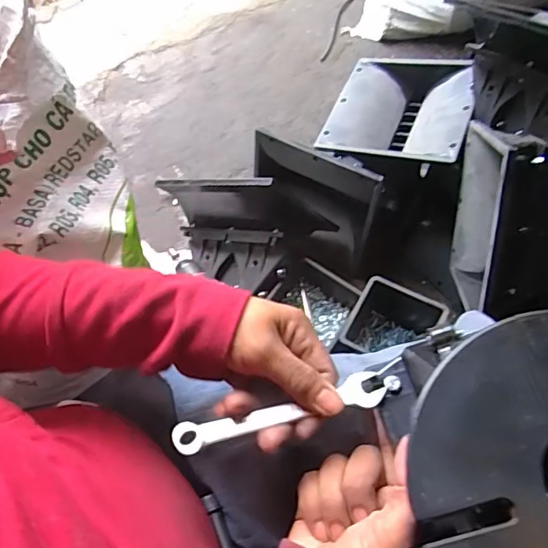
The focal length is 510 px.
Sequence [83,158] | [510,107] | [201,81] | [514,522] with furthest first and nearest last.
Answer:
[201,81], [510,107], [83,158], [514,522]

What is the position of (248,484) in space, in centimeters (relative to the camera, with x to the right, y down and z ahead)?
(-1.9, 15.7, 37.8)

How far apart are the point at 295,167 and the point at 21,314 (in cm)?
62.0

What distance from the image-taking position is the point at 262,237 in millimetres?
805

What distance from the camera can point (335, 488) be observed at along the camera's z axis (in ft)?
1.02

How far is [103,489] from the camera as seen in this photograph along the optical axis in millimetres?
307

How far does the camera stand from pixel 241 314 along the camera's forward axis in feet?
1.06

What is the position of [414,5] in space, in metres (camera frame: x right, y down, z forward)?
(0.333, -0.636, 1.208)

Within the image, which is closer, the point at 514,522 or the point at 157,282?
the point at 514,522

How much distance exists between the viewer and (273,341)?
1.046ft

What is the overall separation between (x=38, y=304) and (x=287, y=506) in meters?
0.23

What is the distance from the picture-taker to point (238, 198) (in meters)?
0.83

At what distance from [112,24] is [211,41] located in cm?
45.4

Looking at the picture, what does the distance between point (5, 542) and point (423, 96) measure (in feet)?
3.15

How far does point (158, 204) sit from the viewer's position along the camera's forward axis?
41.51 inches

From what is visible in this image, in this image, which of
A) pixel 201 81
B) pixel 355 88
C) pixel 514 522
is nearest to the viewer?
pixel 514 522

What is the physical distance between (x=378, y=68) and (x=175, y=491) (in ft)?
2.76

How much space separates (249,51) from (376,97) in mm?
555

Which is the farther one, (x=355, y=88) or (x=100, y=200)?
(x=355, y=88)

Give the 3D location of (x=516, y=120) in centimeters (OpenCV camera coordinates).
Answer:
(37.0, -23.5, 77.9)

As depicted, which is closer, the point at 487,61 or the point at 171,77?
the point at 487,61

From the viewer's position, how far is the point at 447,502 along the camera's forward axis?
0.16m

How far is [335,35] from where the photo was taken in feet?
4.38
